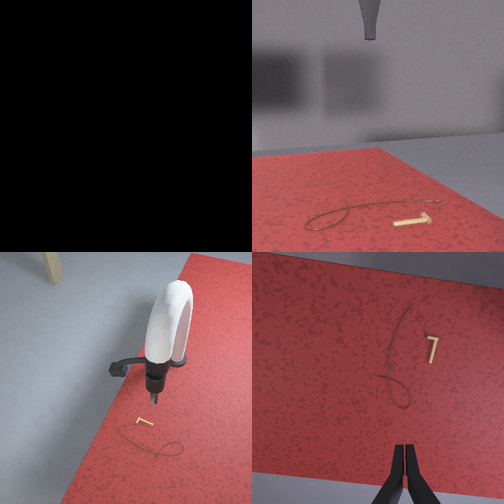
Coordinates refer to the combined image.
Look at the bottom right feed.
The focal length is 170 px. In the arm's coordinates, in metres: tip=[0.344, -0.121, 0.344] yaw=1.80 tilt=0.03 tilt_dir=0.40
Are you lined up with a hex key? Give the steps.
Hex key: pixel (433, 347)
Spot straight below the gripper: (402, 364)
Error right in the image ≈ 0.075 m
Error up in the image ≈ 0.040 m
Image right, in the arm's axes = (cos(yaw), sin(yaw)) = (cos(1.80), sin(1.80)) = (-0.227, 0.974)
Image up, in the arm's axes = (-sin(yaw), cos(yaw)) = (-0.974, -0.227)
Move = error right · image right + error up · image up = 0.075 · (-0.227, 0.974) + 0.040 · (-0.974, -0.227) = (-0.056, 0.064) m
New position = tip + move = (0.344, -0.121) + (-0.056, 0.064) = (0.288, -0.057) m
Length of the move = √((-0.056)² + 0.064²) = 0.085 m
Lined up (within 0.02 m)? 0.085 ≥ 0.02, so no
